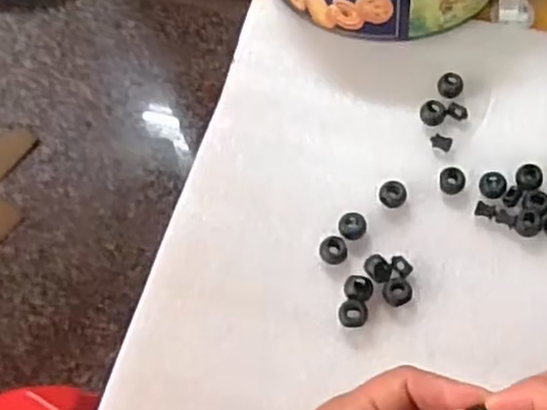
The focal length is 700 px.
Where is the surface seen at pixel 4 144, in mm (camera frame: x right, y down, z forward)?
(-417, -94, 1156)

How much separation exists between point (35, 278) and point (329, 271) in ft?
2.377

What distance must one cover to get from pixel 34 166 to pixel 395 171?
809 millimetres

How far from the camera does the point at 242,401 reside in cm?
40.9

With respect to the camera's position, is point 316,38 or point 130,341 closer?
point 130,341

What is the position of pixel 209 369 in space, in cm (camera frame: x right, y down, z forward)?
(-3.7, 9.7, 41.5)

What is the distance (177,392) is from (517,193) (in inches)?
9.68

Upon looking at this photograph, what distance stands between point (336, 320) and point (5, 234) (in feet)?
2.608

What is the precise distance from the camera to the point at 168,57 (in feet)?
4.031

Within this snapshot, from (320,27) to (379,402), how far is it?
31.1cm

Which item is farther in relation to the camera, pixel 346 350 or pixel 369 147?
pixel 369 147

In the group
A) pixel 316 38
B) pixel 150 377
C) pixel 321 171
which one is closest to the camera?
pixel 150 377

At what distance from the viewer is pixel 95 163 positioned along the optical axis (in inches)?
45.09

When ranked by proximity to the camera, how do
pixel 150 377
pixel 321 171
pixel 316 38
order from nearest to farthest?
pixel 150 377 < pixel 321 171 < pixel 316 38

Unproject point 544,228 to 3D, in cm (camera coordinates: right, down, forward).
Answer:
(17.2, 1.5, 43.0)

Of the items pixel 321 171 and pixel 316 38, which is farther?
pixel 316 38

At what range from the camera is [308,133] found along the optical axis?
485 mm

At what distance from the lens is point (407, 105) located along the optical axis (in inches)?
19.19

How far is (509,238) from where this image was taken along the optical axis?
435 mm

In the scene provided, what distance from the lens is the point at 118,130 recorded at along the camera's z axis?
3.865 ft

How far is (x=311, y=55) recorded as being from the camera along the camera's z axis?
0.519m

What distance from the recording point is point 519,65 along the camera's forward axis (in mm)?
493

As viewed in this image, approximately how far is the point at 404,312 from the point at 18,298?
2.503ft
